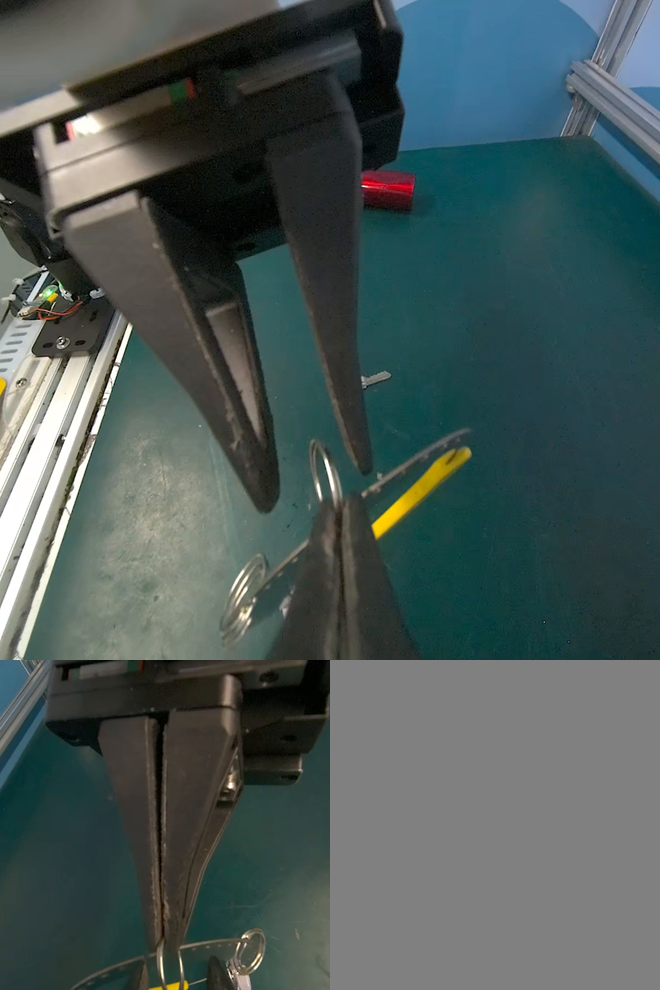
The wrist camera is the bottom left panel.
Q1. how much behind the surface at (x=50, y=834) is the surface at (x=37, y=677)
(Unit: m)
A1. 0.13

Q2. Estimate depth: the surface at (x=12, y=930). (Unit: m)
A2. 0.37

Q3. From where the camera stands, is the surface at (x=3, y=735) or the surface at (x=154, y=986) closer?
A3. surface at (x=154, y=986)

Q4. What is the distance between the camera and the surface at (x=4, y=692) (m)?
A4. 0.54

Q5. Tell me the distance from the viewpoint to the surface at (x=268, y=864). (Unit: m)
A5. 0.33

Q6. What's the straight distance from the surface at (x=12, y=930) over to the surface at (x=3, y=735) (m)?
A6. 0.36

